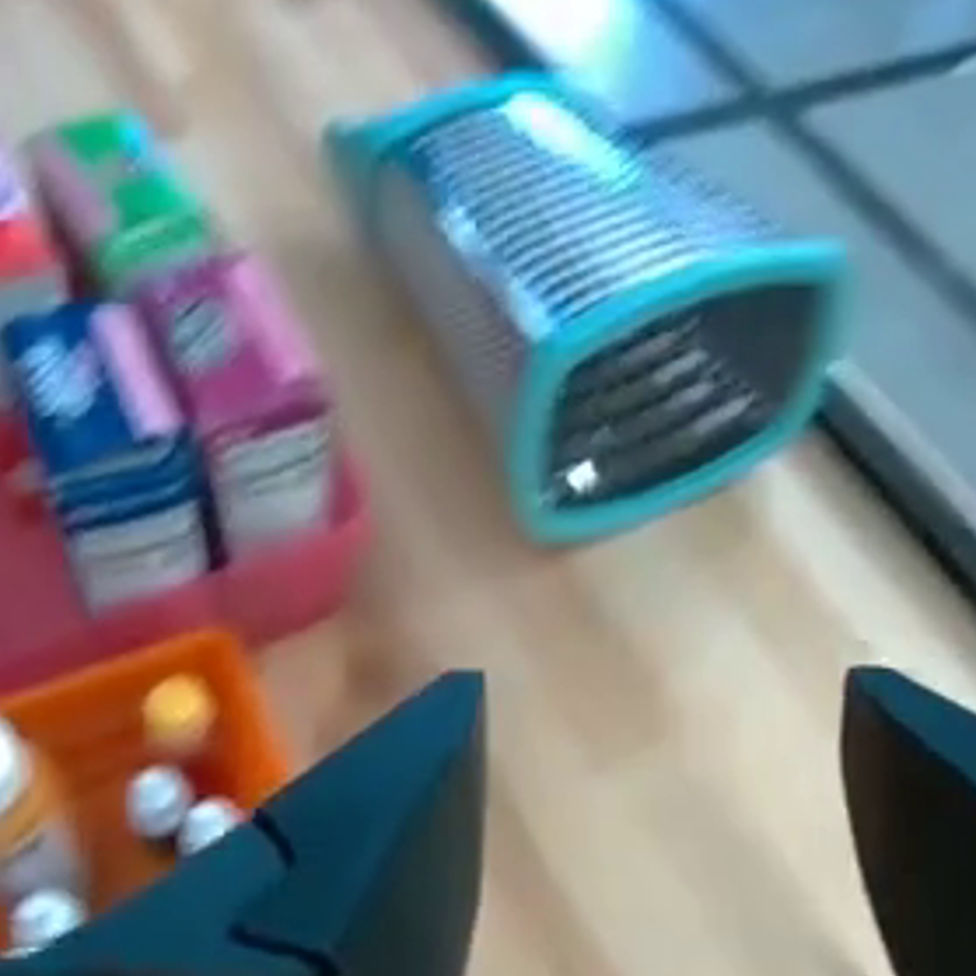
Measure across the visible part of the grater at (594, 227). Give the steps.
Actual size ≈ 21.1 cm
Opposite edges: (514, 78), (731, 482)
Apparent size = √((731 - 514)² + (482 - 78)²) = 459 px
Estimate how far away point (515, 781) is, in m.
0.417
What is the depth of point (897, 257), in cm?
198.5
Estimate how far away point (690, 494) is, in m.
0.499
